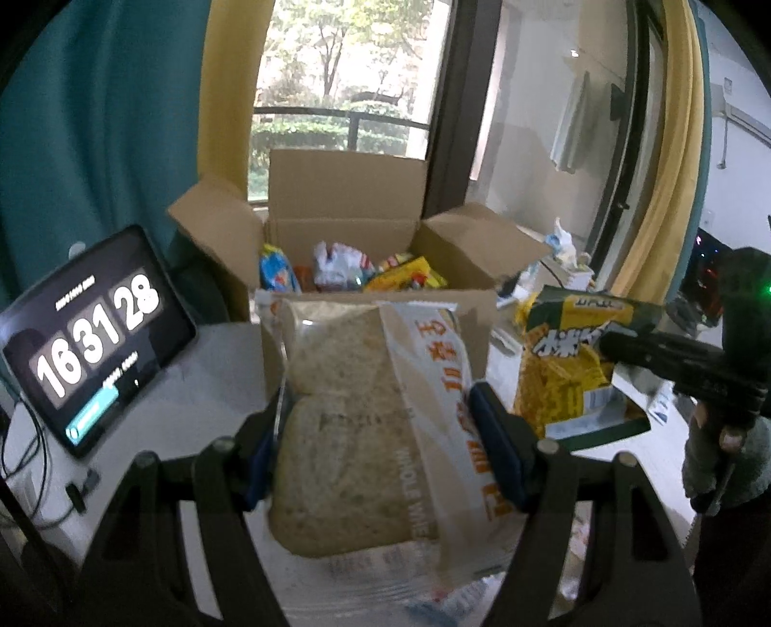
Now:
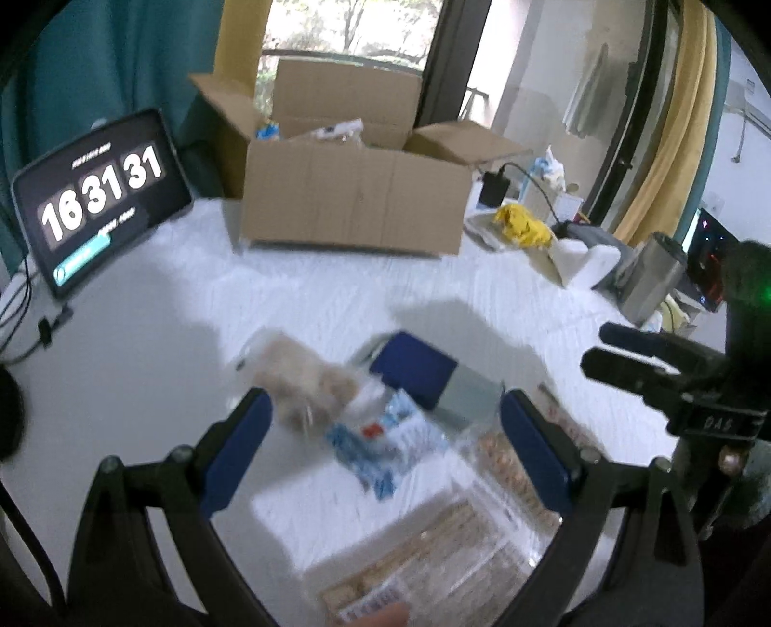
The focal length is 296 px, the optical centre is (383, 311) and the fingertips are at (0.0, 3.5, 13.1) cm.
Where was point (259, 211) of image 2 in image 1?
[279, 373]
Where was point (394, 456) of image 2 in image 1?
[458, 613]
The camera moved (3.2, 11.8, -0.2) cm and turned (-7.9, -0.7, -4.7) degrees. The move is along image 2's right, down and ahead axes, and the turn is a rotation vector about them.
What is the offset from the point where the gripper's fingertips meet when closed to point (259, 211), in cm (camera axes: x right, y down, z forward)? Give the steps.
Match in image 1: (279, 373)
Lens distortion: too large to triangulate
Depth ≈ 27.0 cm
Right of the camera ≈ -12.7 cm
Down from the camera ≈ -10.2 cm
From the fingertips = (right, down, depth) − fingertips = (-12.7, -10.2, 27.0) − (0.0, 3.5, 13.1) = (-12.7, -13.7, 13.9) cm
Is that point where the fingertips would close? no
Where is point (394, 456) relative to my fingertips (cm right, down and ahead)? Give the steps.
Match in image 1: (458, 613)
Lens distortion: too large to triangulate
Depth ≈ 15.7 cm
Right of the camera ≈ 0.6 cm
Down from the camera ≈ 8.4 cm
From the fingertips = (right, down, depth) − fingertips = (0.6, 8.4, 15.7) − (0.0, 3.5, 13.1) = (0.6, 4.9, 2.6) cm
Is that point where the fingertips would close? no
